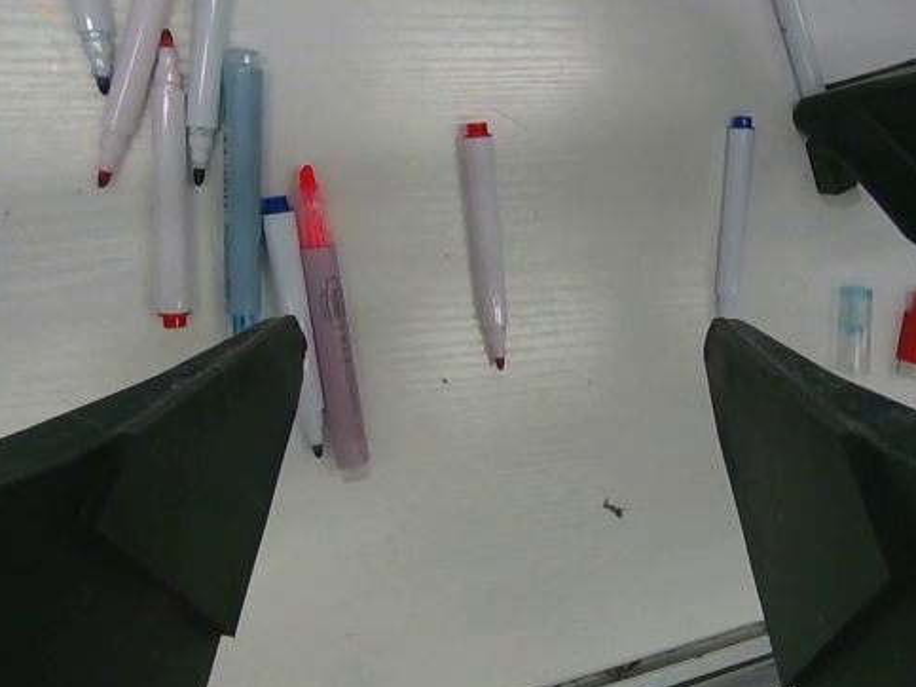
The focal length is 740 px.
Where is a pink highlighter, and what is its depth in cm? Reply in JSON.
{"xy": [327, 317], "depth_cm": 24.0}
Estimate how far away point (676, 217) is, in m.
0.29
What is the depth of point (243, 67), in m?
0.22
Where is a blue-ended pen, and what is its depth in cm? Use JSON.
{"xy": [732, 211], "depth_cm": 29.7}
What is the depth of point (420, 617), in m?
0.27
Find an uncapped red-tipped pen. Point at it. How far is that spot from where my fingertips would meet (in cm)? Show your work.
Where the fingertips would meet: pixel (503, 332), depth ≈ 14.9 cm
Uncapped red-tipped pen: pixel (480, 241), depth ≈ 26.0 cm
Forward = object depth - fingertip depth = 26.0 - 14.9 = 11.1 cm
Right of the fingertips ≈ -1.2 cm
Down from the fingertips ≈ -2.0 cm
Distance = √(forward² + right² + down²) = √(11.1² + (-1.2)² + (-2.0)²) = 11.3 cm
